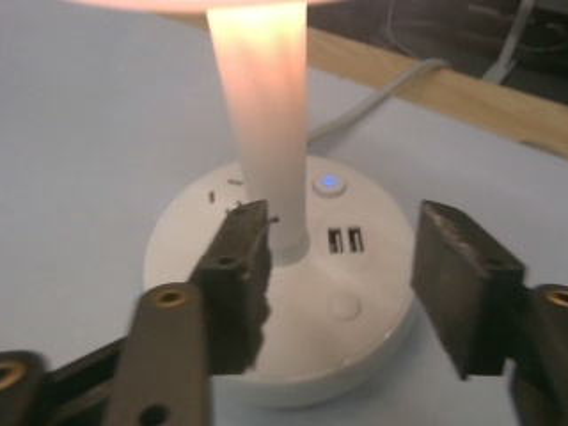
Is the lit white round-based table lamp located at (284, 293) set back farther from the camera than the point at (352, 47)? Nope.
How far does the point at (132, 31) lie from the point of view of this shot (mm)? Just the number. 359
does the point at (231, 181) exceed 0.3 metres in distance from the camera Nope.
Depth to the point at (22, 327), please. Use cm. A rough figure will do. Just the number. 18
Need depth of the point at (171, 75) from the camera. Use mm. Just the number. 307
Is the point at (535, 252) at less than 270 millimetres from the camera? Yep.
